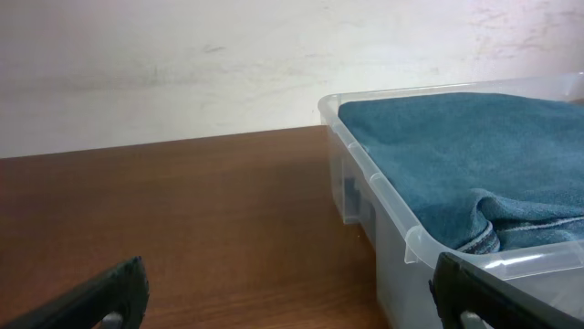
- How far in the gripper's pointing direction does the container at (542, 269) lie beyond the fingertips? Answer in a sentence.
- The fingertips would come level with the container at (542, 269) after a forward move of 0.034 m.
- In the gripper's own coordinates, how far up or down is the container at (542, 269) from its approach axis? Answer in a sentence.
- For the arm to point straight at the container at (542, 269), its up/down shift in the tool frame is 0.034 m down.
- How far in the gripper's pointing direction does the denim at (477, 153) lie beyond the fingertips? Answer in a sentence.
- The fingertips would come level with the denim at (477, 153) after a forward move of 0.175 m.
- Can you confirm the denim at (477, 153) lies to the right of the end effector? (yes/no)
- yes
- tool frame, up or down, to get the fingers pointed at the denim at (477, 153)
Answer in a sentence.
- To aim directly at the denim at (477, 153), the end effector must shift, in its own frame, down.
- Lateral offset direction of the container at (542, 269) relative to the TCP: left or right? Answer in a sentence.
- In this image, the container at (542, 269) sits on the gripper's right.
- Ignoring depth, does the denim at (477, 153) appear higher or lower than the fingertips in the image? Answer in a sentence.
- In the image, the denim at (477, 153) appears higher than the fingertips.
